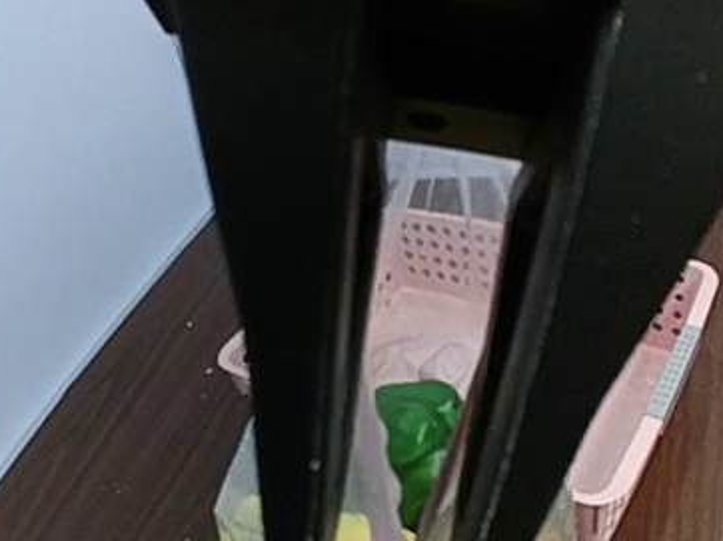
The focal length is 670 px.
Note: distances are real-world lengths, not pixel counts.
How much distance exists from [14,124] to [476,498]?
66.9 centimetres

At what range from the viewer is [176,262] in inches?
30.66

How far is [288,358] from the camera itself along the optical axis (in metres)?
0.065

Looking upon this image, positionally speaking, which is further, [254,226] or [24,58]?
[24,58]

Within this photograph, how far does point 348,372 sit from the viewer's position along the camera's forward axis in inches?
2.78

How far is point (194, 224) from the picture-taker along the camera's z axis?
85.3cm

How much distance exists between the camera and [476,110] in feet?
0.327

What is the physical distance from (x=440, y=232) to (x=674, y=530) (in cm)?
27.8

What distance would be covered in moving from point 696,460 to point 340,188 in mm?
414

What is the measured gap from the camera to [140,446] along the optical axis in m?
0.536

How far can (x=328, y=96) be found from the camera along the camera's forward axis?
0.193 ft

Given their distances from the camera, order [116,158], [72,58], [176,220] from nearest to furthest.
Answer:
1. [72,58]
2. [116,158]
3. [176,220]

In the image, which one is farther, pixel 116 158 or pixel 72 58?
pixel 116 158

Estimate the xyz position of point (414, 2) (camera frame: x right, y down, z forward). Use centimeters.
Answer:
(0.6, -3.2, 7.5)

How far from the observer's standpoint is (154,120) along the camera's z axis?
788 mm

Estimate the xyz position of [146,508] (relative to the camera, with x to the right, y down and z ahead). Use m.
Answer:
(-0.167, 0.180, 0.477)

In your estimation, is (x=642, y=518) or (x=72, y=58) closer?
(x=642, y=518)

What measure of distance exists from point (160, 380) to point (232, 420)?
109 millimetres

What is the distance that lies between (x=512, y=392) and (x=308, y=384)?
20 mm

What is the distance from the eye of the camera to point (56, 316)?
65.2 centimetres

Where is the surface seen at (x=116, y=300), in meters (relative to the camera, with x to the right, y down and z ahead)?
(-0.279, 0.031, 0.732)

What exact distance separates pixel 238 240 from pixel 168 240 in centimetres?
78.3

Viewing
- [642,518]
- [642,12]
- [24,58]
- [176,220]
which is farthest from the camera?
[176,220]
